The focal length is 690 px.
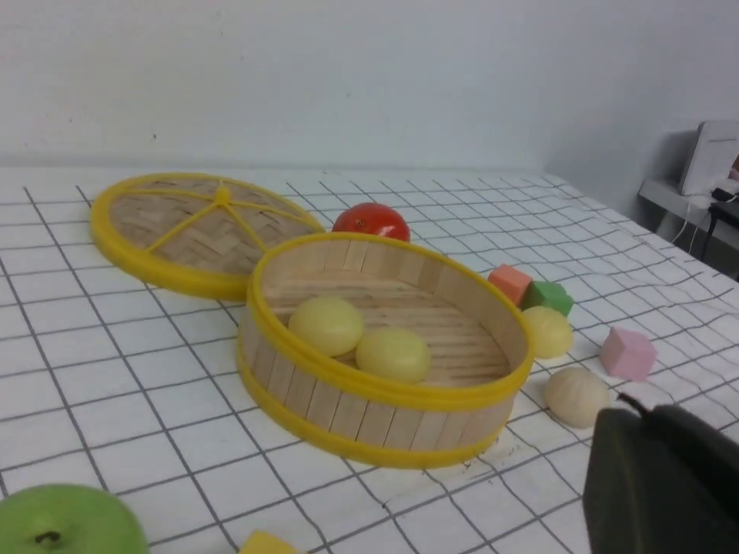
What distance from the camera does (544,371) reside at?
0.626 m

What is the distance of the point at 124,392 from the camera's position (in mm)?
459

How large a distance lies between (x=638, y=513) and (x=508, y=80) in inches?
39.52

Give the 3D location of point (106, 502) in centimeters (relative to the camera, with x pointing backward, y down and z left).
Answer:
(-30.5, 9.9, 11.5)

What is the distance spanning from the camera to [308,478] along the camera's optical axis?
0.437 metres

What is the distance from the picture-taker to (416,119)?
965mm

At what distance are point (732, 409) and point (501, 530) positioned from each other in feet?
1.095

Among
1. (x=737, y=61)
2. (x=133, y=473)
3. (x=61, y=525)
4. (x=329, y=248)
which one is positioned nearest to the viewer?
(x=61, y=525)

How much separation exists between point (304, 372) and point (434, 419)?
3.50 inches

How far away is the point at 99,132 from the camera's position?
2.399ft

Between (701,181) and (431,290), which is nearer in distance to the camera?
(431,290)

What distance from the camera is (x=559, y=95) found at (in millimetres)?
1111

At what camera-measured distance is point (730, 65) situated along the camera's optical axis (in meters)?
1.346

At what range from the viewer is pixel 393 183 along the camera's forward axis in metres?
0.959

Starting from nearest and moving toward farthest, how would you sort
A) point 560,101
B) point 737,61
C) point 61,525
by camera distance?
point 61,525 → point 560,101 → point 737,61

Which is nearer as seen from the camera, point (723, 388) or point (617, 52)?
point (723, 388)

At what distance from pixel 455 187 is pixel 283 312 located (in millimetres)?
547

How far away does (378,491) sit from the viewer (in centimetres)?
44.3

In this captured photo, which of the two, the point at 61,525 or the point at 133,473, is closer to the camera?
the point at 61,525

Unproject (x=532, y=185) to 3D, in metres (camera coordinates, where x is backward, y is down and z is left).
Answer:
(-1.122, -0.147, -0.262)

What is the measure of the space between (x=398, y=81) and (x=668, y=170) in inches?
30.42

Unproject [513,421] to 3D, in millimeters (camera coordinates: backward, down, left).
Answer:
(-548, 114, -114)

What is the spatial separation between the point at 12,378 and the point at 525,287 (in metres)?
0.448
